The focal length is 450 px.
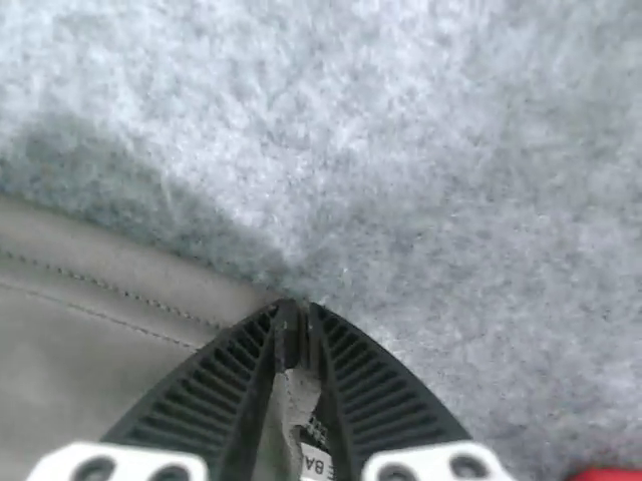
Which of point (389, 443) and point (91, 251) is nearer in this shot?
point (389, 443)

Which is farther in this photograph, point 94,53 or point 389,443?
point 94,53

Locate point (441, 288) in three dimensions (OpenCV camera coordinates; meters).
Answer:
(0.031, 0.013, 0.125)

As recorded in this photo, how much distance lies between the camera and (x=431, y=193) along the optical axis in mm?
116

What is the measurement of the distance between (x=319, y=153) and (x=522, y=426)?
104mm

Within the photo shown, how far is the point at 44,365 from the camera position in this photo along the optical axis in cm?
12.3

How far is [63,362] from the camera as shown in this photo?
0.12 m

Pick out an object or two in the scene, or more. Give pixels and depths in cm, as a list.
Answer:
- shirt (90, 331): 12.1 cm

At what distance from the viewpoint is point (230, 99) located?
10.7 centimetres

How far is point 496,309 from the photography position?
0.13 meters

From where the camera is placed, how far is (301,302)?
12.6cm

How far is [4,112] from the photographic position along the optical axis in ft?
0.35

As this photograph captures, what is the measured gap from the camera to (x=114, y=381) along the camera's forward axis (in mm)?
126

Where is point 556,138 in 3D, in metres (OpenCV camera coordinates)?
(0.055, -0.025, 0.112)

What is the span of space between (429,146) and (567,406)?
0.300 ft

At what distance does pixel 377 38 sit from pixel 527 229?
62 millimetres
